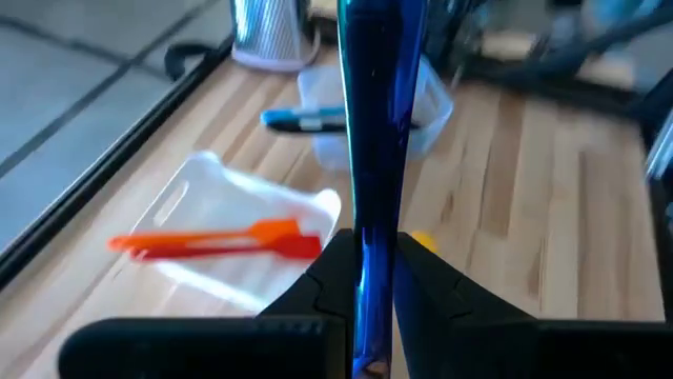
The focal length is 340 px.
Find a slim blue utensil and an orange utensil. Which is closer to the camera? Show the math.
Slim blue utensil: pixel (380, 22), depth ≈ 6.7 cm
Orange utensil: pixel (267, 230), depth ≈ 41.5 cm
Compare the depths: 6.7 < 41.5
Closer: slim blue utensil
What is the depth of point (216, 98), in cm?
57.7
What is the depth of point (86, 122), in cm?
178.2
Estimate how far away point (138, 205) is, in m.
0.465
